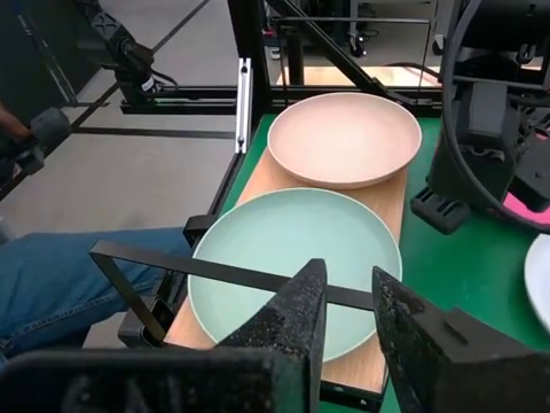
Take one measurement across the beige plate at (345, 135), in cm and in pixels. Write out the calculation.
Actual size ≈ 19.5 cm
Edges: (268, 141), (419, 141)
Apparent size = 419 - 268 = 151 px
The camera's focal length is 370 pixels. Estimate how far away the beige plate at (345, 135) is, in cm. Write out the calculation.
Distance = focal length × actual size / apparent size = 370 × 19.5 / 151 = 47.8 cm
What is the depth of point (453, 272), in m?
0.407
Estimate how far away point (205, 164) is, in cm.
185.9
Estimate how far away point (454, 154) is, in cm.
25.0
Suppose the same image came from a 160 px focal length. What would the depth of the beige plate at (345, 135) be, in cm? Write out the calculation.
Distance = focal length × actual size / apparent size = 160 × 19.5 / 151 = 20.7 cm
